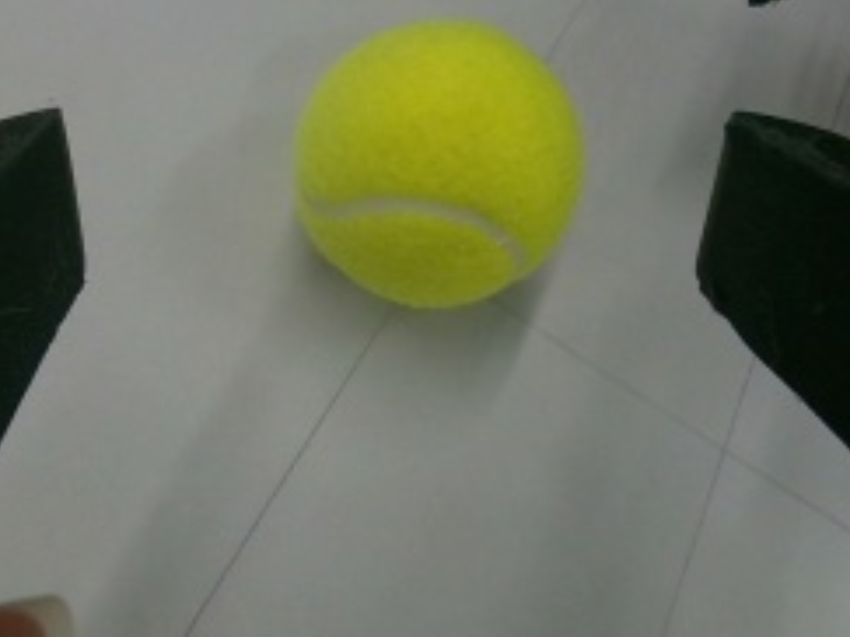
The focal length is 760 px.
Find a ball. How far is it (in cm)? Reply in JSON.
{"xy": [438, 162], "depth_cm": 14.9}
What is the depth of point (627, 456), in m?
0.191
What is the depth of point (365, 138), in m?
0.153
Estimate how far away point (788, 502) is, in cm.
19.4
